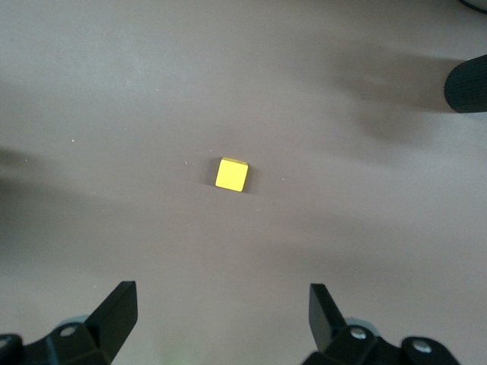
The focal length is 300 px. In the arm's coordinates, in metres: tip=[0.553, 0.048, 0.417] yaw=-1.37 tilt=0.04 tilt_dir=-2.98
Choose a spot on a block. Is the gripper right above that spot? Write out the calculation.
Block: pixel (230, 174)
Going straight down, the gripper lands at: (237, 185)
Error right in the image ≈ -0.011 m
Error up in the image ≈ 0.020 m
Image right, in the arm's axes = (cos(yaw), sin(yaw)) = (cos(-1.37), sin(-1.37)) = (0.199, -0.980)
Image up, in the arm's axes = (-sin(yaw), cos(yaw)) = (0.980, 0.199)
Move = error right * image right + error up * image up = -0.011 * (0.199, -0.980) + 0.020 * (0.980, 0.199) = (0.017, 0.015) m
Goal = tip + move = (0.553, 0.048) + (0.017, 0.015) = (0.570, 0.063) m
Length of the move = sqrt(0.017^2 + 0.015^2) = 0.023 m
Lined up (within 0.02 m)? 0.023 >= 0.02, so no
